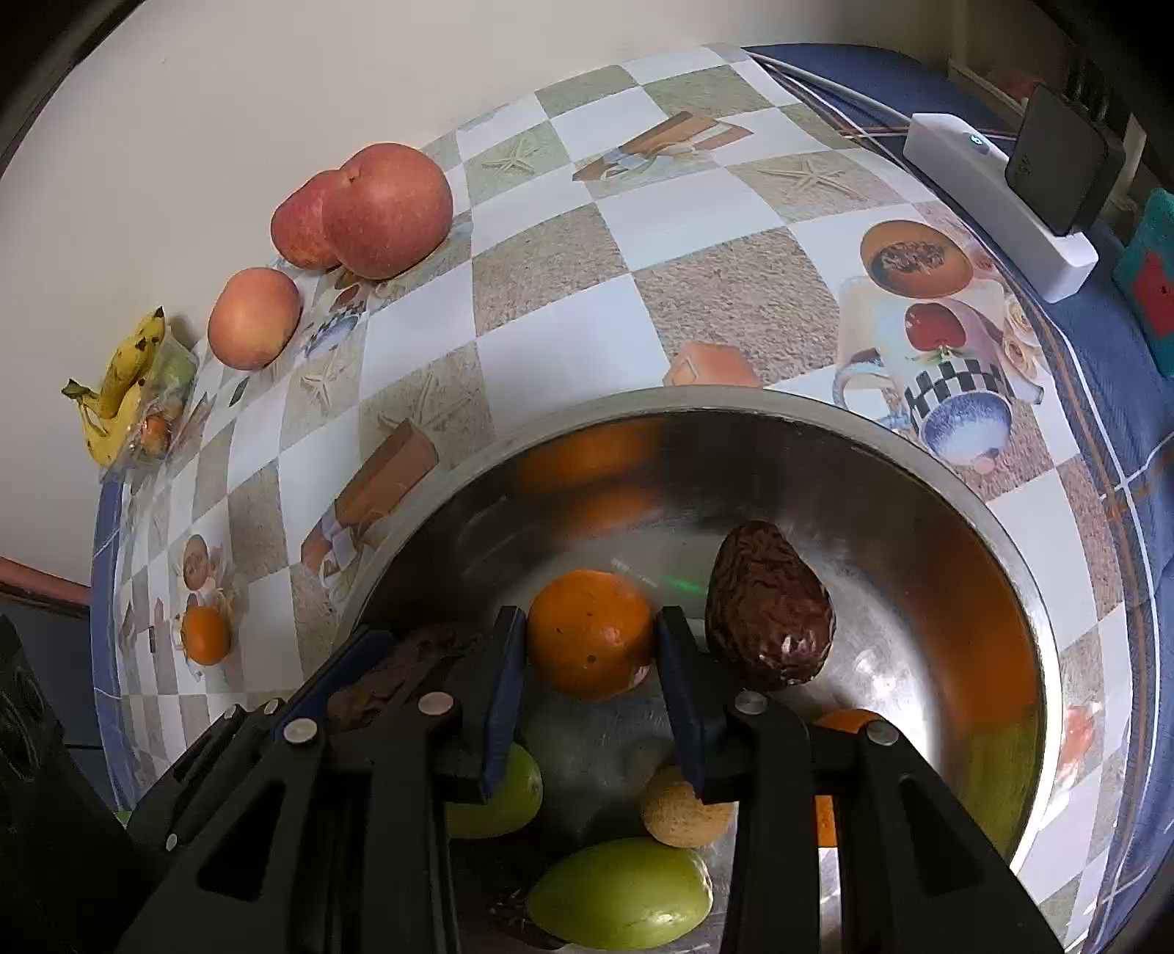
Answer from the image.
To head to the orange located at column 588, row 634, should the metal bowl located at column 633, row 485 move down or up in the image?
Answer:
Down.
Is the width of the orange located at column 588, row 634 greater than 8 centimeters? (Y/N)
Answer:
N.
